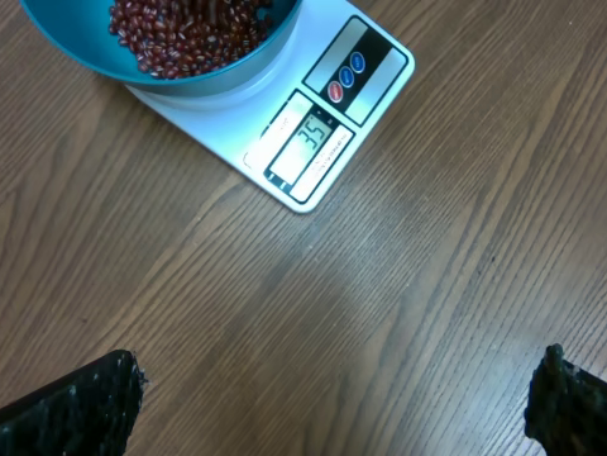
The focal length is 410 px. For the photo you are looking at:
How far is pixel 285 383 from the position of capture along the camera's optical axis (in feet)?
1.012

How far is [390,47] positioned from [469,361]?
0.816 feet

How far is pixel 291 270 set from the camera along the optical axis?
31.5 cm

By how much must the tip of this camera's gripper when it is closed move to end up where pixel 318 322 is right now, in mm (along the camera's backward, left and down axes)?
(-216, -4, 37)

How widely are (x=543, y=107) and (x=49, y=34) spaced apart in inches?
13.42

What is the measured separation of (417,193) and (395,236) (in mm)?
39

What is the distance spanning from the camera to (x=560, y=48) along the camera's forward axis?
322 mm

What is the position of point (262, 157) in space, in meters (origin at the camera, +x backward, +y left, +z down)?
(-0.301, 0.029, -0.051)

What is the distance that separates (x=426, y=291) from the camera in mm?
310

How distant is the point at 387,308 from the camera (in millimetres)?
310

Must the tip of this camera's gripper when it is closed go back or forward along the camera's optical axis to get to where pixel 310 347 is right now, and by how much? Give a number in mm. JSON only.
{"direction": "forward", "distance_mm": 215}

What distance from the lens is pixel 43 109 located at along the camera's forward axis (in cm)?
33.0

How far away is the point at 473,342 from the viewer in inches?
12.06

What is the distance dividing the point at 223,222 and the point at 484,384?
9.31 inches

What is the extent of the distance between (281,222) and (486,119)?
0.603ft

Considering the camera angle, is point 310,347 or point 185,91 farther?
point 310,347

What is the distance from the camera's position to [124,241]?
320 millimetres

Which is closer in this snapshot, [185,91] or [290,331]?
[185,91]

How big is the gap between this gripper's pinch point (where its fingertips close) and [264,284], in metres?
0.223

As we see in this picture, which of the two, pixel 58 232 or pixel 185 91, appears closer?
pixel 185 91

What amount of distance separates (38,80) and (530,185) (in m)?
0.392

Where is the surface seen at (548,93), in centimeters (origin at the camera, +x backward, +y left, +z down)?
(-31.9, -20.2, -11.1)

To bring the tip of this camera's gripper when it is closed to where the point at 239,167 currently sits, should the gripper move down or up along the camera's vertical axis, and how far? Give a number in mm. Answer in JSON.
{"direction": "up", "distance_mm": 77}

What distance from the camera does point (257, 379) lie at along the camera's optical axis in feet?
1.015

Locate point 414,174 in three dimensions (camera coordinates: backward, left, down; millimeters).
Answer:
(-317, -88, -42)
